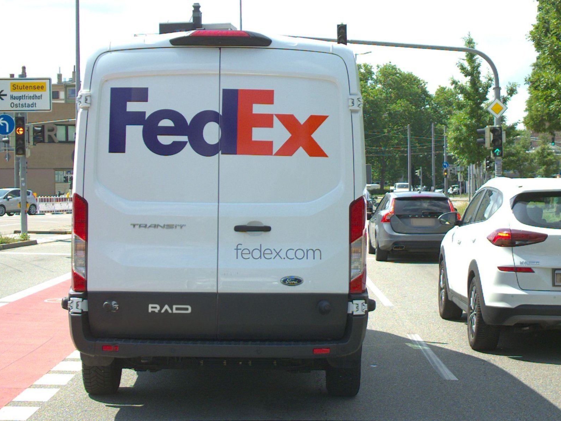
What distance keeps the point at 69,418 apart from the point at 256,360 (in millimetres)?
1403

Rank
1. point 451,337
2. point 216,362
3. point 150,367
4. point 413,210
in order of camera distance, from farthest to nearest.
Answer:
1. point 413,210
2. point 451,337
3. point 150,367
4. point 216,362

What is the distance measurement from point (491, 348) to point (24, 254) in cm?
1570

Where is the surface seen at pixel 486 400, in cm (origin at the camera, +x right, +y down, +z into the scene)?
(151, 138, 881)

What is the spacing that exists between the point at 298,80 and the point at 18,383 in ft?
11.3

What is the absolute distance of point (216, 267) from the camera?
24.8 ft

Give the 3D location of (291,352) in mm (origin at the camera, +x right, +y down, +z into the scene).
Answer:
(71, 887, 7556)

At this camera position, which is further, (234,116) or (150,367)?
(150,367)

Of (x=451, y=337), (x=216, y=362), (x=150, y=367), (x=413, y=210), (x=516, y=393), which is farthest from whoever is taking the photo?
(x=413, y=210)

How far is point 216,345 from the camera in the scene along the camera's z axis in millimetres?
7570

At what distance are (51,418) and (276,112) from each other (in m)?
2.47

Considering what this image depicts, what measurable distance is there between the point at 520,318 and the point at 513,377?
767 millimetres

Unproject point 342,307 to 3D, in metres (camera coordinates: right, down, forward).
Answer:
(0.39, 0.61, 7.59)

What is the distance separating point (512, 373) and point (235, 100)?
12.9 ft

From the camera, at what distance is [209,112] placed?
25.0 ft

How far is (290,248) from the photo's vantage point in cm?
759

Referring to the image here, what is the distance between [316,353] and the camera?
296 inches

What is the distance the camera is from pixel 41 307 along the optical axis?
48.7 feet

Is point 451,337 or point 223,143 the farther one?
point 451,337

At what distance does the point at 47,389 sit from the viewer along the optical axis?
915cm

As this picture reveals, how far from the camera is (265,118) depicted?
25.1 ft

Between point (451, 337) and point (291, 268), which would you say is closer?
point (291, 268)

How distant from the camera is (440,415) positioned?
820 cm
